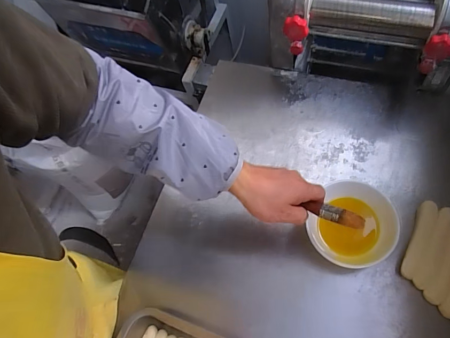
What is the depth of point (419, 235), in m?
0.524
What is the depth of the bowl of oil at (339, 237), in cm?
52.8
